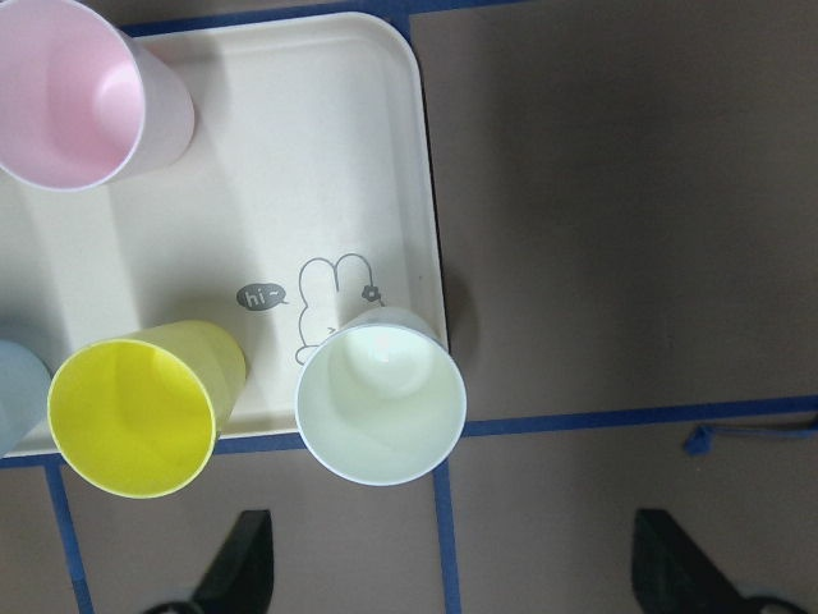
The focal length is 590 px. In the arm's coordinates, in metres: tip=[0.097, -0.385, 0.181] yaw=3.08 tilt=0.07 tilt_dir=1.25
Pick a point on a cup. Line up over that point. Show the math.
Cup: at (141, 403)
Going straight down, the gripper lands at: (444, 383)
Offset right in the picture ≈ -0.162 m
Offset up in the picture ≈ -0.017 m
Picture right, in the arm's axes = (cos(yaw), sin(yaw)) = (cos(3.08), sin(3.08)) = (-0.998, 0.062)
Picture up, in the arm's axes = (-sin(yaw), cos(yaw)) = (-0.062, -0.998)
Move = offset right · picture right + offset up · picture up = -0.162 · (-0.998, 0.062) + (-0.017) · (-0.062, -0.998) = (0.163, 0.007) m
Goal = tip + move = (0.097, -0.385) + (0.163, 0.007) = (0.260, -0.378) m
Length of the move = √(0.163² + 0.007²) = 0.163 m
Already lined up (within 0.02 m)? 0.163 ≥ 0.02, so no
